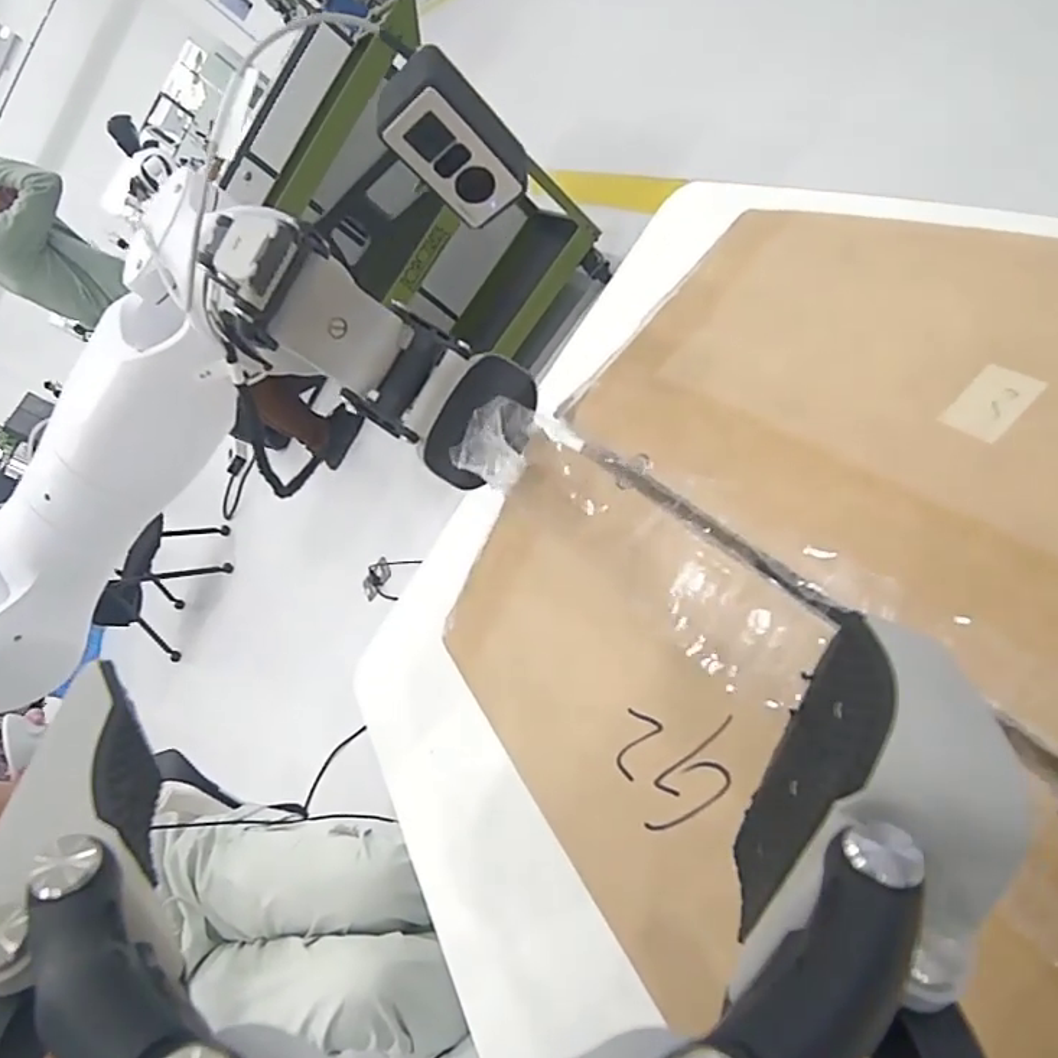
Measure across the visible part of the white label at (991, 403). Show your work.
Real size ≈ 2.1 cm
Edge pixels: (965, 433), (1018, 374)
Size in pixels = √((1018 − 965)² + (433 − 374)²) = 79 px
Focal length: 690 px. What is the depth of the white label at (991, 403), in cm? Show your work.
Depth = focal length × real size ÷ size in pixels = 690 × 2.1 ÷ 79 = 18.3 cm
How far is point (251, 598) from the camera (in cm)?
292.3
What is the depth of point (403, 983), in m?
0.74
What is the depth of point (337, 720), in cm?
204.5
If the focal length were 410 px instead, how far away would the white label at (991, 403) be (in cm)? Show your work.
Depth = focal length × real size ÷ size in pixels = 410 × 2.1 ÷ 79 = 10.9 cm
